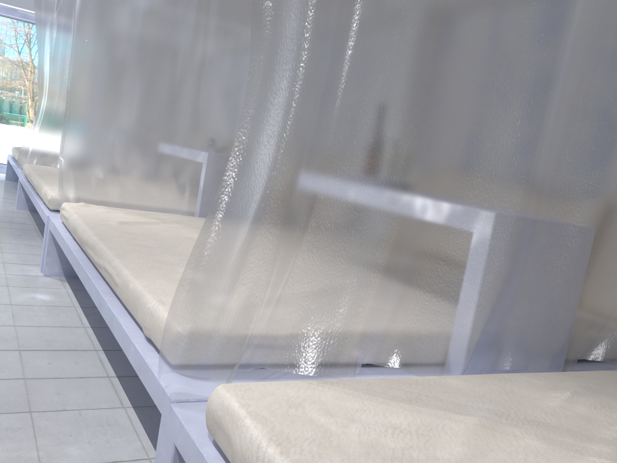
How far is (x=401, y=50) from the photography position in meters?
1.23

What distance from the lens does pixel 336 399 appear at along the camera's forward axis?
1024mm

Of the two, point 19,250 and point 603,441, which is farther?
point 19,250

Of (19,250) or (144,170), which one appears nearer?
(144,170)

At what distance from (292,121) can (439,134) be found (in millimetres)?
388

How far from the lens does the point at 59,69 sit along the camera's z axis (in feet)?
16.2

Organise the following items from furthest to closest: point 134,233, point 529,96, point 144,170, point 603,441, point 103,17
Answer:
point 144,170, point 103,17, point 134,233, point 529,96, point 603,441

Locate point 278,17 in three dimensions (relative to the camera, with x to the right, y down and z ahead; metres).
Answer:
(-0.06, -0.40, 1.14)

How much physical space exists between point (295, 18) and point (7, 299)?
2025 mm

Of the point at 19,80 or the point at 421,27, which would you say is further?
the point at 19,80

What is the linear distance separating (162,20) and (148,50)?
0.18m

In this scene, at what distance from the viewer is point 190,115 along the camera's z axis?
10.8 ft

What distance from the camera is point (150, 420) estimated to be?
169 cm

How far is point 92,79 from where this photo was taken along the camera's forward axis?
3.02 m

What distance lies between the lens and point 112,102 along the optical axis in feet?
10.1

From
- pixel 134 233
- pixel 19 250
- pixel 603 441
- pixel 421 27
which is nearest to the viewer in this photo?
pixel 603 441

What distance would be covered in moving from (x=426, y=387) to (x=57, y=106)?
15.3ft

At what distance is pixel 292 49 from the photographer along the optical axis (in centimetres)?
111

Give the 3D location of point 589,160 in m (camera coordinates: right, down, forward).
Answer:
(0.75, -0.19, 1.61)

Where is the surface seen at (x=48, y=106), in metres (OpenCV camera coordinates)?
(-2.13, -1.03, 4.91)

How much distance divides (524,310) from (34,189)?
340cm

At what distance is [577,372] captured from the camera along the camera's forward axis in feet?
4.83

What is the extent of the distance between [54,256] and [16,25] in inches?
280
